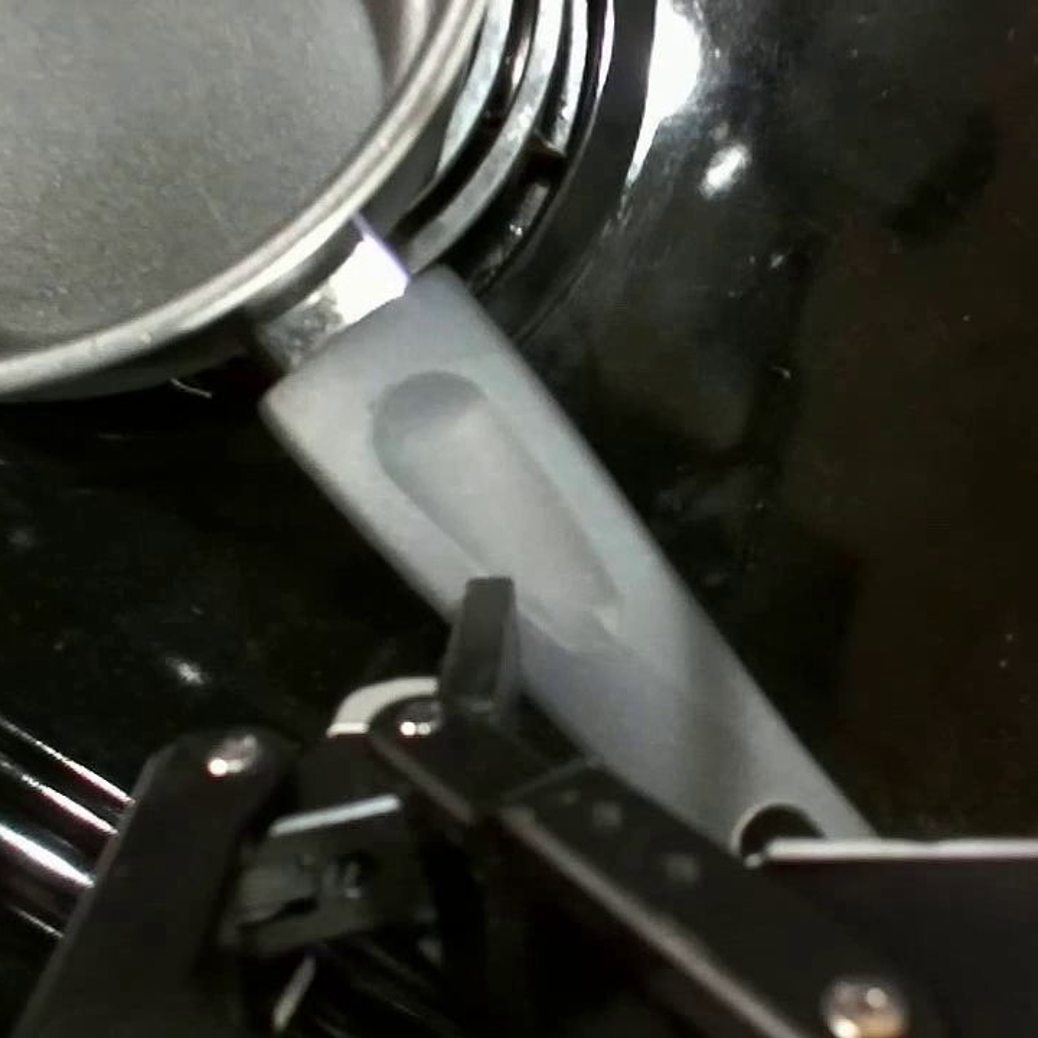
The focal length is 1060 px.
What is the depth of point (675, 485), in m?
0.272
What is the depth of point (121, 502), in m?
0.248
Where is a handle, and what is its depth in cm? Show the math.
Location: (414, 415)
Endpoints: (347, 328), (738, 831)
Apparent size = sqrt((738 - 347)^2 + (831 - 328)^2) = 637 px
True size ≈ 10.6 cm
Distance = focal length * true size / apparent size = 1060 * 10.6 / 637 = 17.6 cm
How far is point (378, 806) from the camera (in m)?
0.113
